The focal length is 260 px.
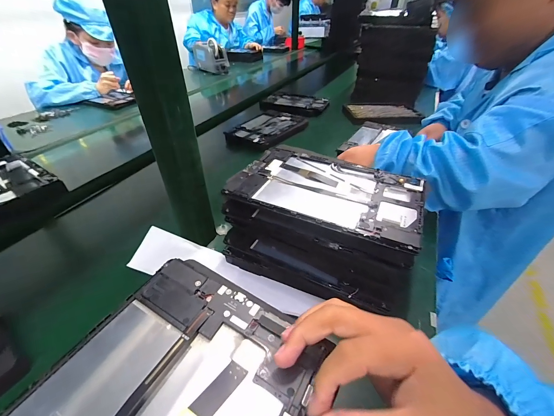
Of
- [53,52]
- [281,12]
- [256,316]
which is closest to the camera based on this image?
[256,316]

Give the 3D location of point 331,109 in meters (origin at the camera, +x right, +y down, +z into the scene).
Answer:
(0.213, -0.385, 1.000)

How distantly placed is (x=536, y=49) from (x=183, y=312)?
2.119 feet

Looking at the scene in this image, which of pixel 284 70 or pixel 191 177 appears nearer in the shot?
pixel 191 177

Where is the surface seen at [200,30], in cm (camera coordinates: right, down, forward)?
(-49.4, -114.6, 165.3)

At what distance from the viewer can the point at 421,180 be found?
1.154 ft

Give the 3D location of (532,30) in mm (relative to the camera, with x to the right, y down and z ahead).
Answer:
(421, -292, 423)

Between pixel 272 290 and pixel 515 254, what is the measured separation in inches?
20.89

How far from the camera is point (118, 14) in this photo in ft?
0.798

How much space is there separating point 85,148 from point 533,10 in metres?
1.042

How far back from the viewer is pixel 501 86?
469 mm

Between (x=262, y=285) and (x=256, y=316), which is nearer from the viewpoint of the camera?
(x=256, y=316)

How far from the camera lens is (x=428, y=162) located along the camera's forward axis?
0.426 meters

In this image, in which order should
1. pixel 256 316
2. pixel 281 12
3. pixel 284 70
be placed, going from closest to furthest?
pixel 256 316, pixel 281 12, pixel 284 70

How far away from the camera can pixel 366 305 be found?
1.005 ft

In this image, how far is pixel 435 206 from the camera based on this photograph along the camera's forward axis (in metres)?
0.495

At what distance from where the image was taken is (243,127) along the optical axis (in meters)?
0.796

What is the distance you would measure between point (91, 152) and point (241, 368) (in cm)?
82.6

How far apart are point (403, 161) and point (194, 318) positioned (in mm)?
425

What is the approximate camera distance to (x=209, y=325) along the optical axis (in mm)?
185

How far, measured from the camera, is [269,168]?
38.2cm

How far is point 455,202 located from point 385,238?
0.256m

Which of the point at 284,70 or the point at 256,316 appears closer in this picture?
the point at 256,316
